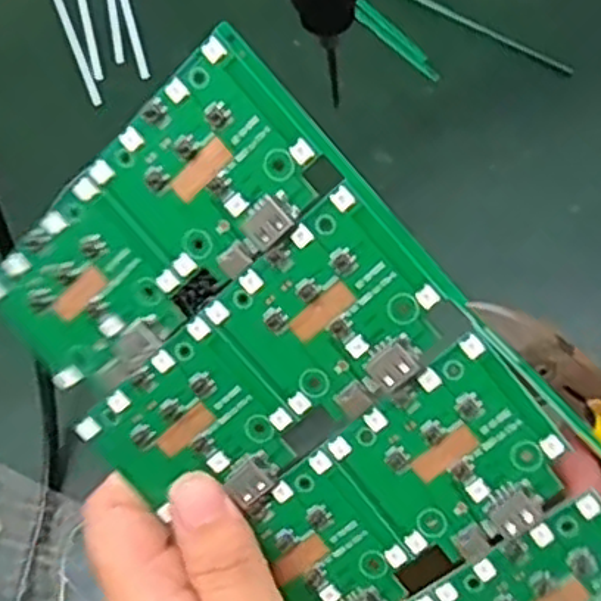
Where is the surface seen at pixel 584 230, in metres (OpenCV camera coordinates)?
(0.136, -0.034, 0.390)

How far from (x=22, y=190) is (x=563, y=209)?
0.262m

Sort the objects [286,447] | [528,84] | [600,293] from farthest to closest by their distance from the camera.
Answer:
[528,84], [600,293], [286,447]

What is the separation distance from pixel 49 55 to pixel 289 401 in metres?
0.299

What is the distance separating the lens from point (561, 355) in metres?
0.236

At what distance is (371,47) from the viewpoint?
451 millimetres

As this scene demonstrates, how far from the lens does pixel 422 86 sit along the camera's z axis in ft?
1.438

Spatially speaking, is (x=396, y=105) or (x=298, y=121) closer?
(x=298, y=121)

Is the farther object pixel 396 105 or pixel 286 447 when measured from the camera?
pixel 396 105

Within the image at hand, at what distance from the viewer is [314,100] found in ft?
1.401

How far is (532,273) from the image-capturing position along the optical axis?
0.387m

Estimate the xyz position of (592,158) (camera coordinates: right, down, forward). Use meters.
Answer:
(0.145, -0.071, 0.404)

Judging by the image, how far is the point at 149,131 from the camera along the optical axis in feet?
0.821

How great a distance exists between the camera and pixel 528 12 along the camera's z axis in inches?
17.79

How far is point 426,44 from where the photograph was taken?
45.0cm

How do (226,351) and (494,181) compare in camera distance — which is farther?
(494,181)

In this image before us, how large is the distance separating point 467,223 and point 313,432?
182 mm

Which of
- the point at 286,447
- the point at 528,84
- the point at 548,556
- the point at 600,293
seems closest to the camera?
the point at 548,556

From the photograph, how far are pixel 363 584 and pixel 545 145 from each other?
0.823 feet

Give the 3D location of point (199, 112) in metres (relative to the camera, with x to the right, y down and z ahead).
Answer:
(-0.029, -0.054, 0.245)

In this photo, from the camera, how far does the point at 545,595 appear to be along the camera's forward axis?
236 mm

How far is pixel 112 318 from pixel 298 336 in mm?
63

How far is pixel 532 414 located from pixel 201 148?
0.123 meters
